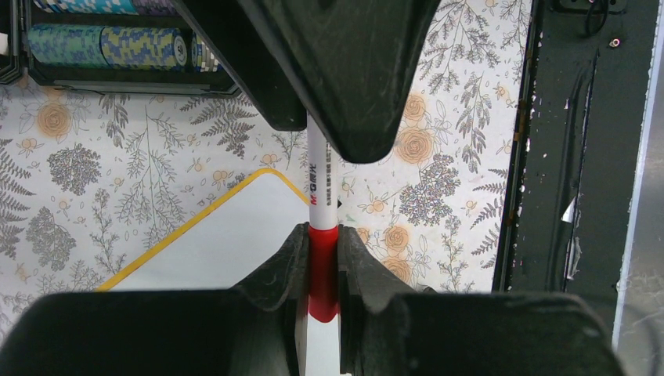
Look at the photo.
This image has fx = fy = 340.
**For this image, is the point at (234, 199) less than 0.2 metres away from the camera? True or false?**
False

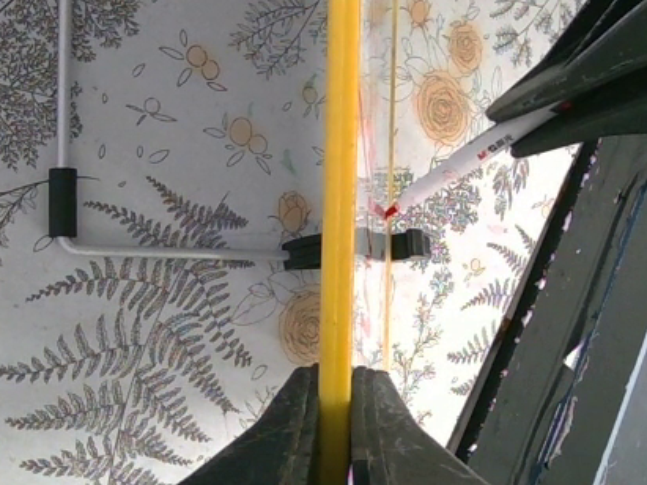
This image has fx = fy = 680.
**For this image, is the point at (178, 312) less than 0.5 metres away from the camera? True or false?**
True

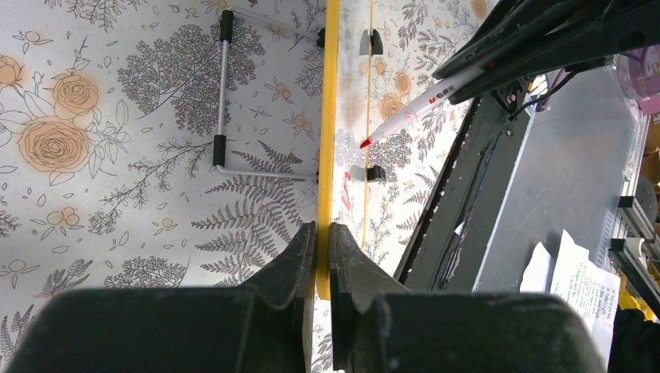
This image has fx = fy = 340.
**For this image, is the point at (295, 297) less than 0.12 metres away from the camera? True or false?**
True

